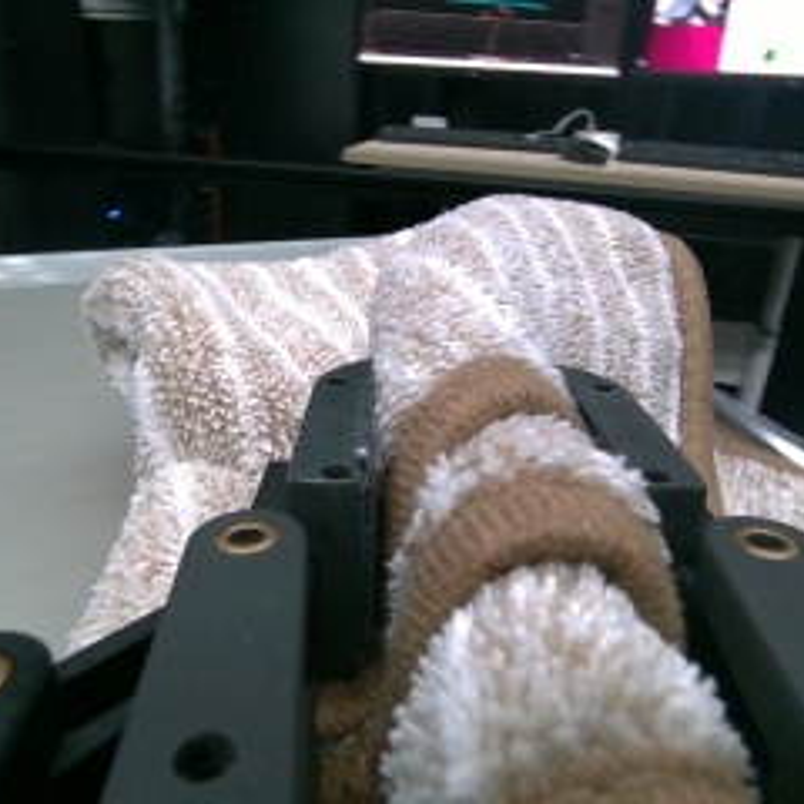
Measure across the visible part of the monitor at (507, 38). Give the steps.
Real span ≈ 52.8 cm
Opposite edges: (360, 38), (621, 38)
Span in the image = 621 − 360 = 261 px
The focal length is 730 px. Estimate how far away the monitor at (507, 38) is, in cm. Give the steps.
Distance from the camera = focal length × real span ÷ span in the image = 730 × 52.8 ÷ 261 = 147.7 cm
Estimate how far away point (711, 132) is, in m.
1.631
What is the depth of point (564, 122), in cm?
157.3
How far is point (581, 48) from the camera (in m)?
1.474
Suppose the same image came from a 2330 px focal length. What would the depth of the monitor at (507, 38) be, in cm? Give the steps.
Distance from the camera = focal length × real span ÷ span in the image = 2330 × 52.8 ÷ 261 = 471.4 cm
